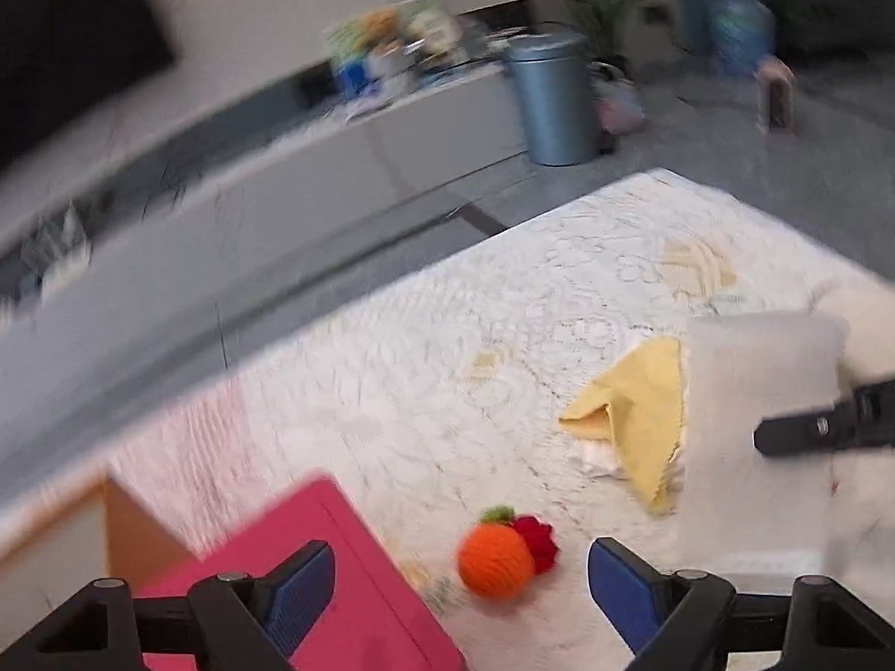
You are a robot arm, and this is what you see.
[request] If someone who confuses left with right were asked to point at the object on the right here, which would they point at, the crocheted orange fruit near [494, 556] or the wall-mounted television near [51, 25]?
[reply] The wall-mounted television.
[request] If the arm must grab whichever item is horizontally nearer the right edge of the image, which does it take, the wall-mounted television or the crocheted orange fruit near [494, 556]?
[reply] The crocheted orange fruit.
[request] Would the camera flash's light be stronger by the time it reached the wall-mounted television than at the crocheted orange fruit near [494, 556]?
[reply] No.
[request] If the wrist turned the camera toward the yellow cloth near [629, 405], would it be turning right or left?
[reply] Right.
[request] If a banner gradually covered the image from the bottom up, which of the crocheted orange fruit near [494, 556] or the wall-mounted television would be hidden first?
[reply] The crocheted orange fruit.
